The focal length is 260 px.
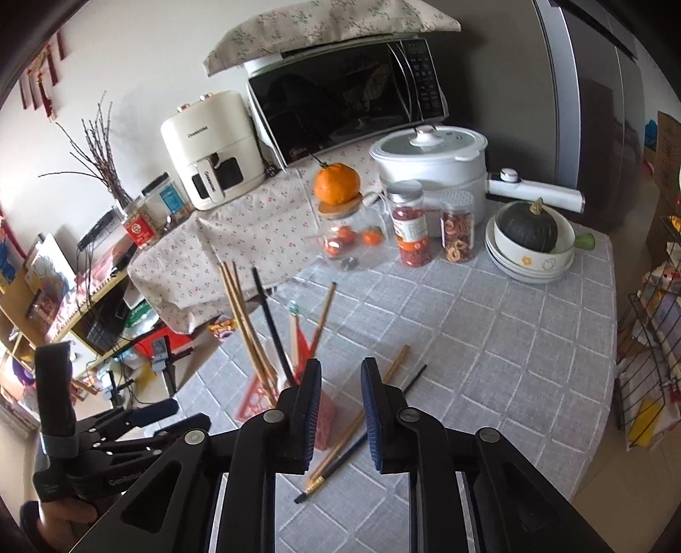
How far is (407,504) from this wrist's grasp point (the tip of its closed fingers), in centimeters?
22.2

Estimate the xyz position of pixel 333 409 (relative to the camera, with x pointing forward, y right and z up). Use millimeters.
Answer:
(317, -11, -141)

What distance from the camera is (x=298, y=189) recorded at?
2.004 ft

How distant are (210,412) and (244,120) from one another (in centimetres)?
65.9

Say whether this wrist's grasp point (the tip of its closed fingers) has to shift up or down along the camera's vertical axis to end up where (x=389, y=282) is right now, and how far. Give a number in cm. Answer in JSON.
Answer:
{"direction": "up", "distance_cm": 6.6}

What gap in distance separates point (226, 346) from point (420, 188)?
0.44 meters

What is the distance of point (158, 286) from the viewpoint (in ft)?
2.15

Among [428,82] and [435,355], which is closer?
[435,355]

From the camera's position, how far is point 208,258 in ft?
2.14

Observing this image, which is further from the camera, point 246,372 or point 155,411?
point 246,372

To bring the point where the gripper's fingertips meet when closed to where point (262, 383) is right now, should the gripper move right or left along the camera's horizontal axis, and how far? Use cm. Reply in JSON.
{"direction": "left", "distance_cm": 9.2}

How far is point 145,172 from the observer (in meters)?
0.65

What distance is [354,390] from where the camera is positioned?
0.34 metres

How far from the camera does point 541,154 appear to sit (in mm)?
451

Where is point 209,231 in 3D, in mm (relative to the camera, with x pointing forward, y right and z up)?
(619, -353, 181)

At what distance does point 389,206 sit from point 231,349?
377mm

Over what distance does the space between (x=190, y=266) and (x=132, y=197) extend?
442 millimetres

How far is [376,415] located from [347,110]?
62.5 cm

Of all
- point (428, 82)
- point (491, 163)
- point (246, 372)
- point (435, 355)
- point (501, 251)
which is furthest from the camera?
point (491, 163)

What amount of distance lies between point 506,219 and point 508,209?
2.3 centimetres

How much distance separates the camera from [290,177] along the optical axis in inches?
23.49

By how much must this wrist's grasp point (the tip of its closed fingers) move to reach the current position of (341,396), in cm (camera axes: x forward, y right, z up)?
(20.9, -0.2, -9.4)

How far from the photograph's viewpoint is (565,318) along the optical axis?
28.8cm

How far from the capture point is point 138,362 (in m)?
0.88

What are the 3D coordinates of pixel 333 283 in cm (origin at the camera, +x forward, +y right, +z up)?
(46.4, -1.5, 2.8)

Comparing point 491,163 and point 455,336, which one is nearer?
point 455,336

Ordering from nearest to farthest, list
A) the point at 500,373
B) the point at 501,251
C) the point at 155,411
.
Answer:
the point at 155,411 < the point at 500,373 < the point at 501,251
